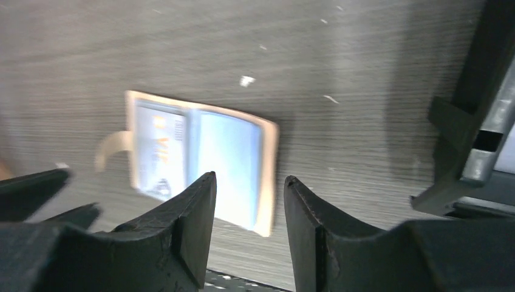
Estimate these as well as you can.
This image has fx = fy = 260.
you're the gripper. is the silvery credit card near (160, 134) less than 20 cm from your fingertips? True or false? true
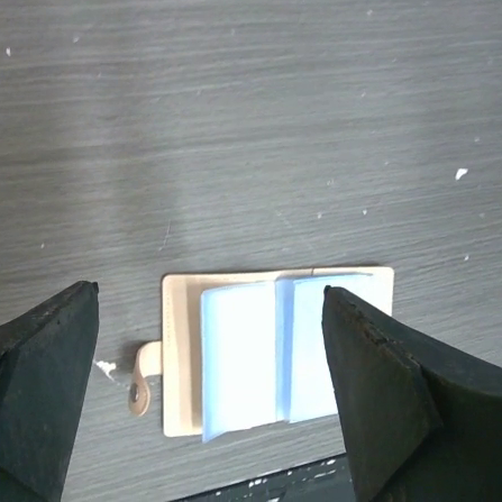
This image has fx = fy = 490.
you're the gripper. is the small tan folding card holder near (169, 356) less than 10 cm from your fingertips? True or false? false
